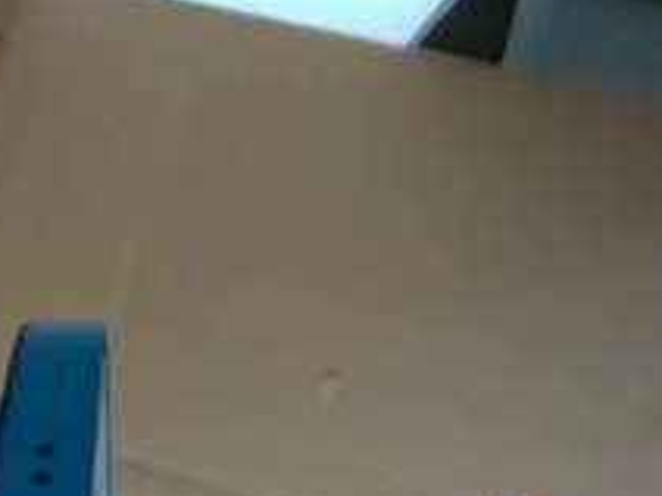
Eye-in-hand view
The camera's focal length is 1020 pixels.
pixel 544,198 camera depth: 89.8 cm.
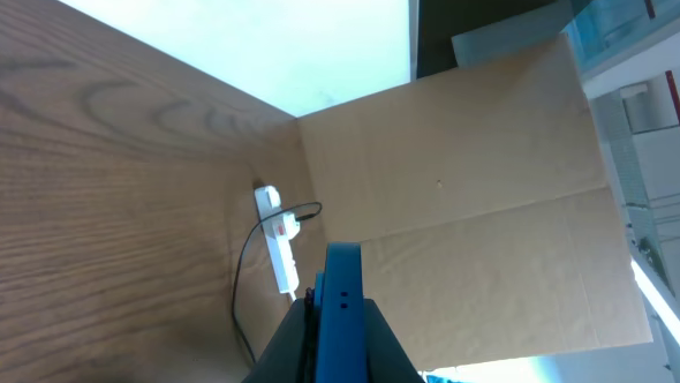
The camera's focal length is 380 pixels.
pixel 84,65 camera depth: 37.9 cm.
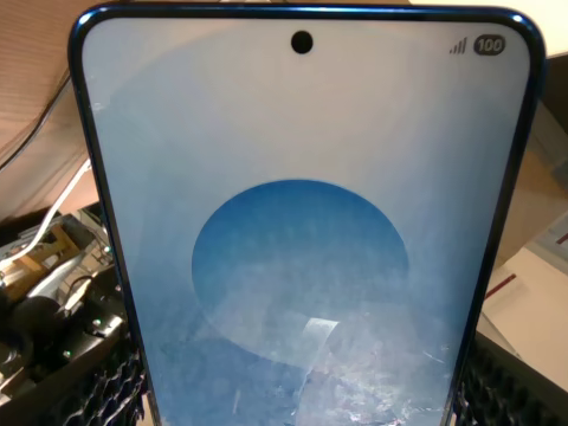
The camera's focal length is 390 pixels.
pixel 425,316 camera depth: 9.3 cm.
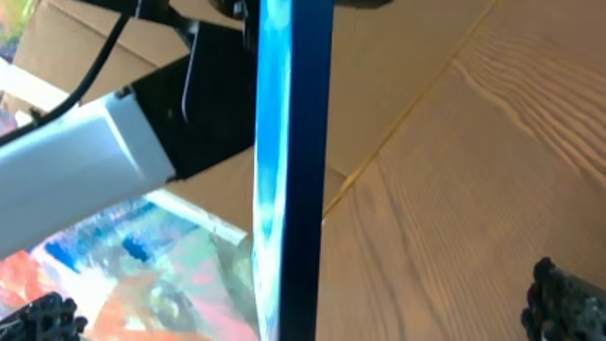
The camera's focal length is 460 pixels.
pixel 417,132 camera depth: 70.1 cm.
